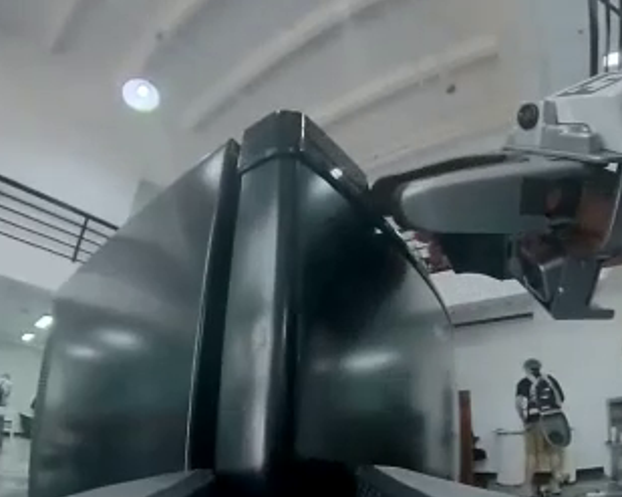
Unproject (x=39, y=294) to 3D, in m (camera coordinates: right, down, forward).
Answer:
(-3.731, 0.463, 3.264)

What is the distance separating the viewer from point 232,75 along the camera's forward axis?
5225mm

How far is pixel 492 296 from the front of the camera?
11.903 ft

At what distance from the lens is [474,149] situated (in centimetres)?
633.0

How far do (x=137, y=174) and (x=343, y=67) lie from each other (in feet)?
13.379

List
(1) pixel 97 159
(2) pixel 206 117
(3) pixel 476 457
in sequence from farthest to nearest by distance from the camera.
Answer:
1. (2) pixel 206 117
2. (1) pixel 97 159
3. (3) pixel 476 457

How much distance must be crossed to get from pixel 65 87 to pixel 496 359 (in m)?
8.166

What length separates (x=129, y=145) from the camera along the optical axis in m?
5.051

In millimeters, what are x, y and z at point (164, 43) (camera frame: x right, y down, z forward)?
(-2352, -3559, 4500)

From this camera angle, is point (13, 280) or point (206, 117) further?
point (206, 117)

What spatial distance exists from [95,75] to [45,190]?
8.176 ft

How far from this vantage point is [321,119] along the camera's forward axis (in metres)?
5.893

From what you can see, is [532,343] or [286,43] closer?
[532,343]

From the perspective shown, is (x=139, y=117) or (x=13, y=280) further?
(x=139, y=117)

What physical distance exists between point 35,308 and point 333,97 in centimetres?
632.1

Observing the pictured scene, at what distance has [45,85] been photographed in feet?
12.442

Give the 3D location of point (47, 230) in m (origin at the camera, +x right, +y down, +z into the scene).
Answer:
(-3.696, -0.431, 3.503)

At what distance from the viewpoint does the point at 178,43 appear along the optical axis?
4.553 metres

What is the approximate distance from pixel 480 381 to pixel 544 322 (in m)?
1.297

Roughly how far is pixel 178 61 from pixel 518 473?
8493mm

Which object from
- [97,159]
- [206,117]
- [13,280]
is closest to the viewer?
[13,280]

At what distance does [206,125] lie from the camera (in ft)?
19.986

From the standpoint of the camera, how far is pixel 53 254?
3.405m
